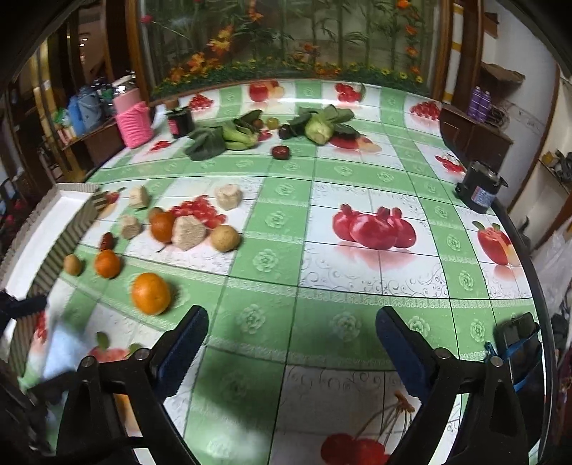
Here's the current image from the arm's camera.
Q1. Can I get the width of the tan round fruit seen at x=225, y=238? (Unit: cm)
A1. about 2.4 cm

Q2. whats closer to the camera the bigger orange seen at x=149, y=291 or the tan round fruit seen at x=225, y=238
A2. the bigger orange

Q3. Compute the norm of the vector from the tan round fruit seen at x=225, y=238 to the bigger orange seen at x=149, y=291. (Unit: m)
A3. about 0.075 m

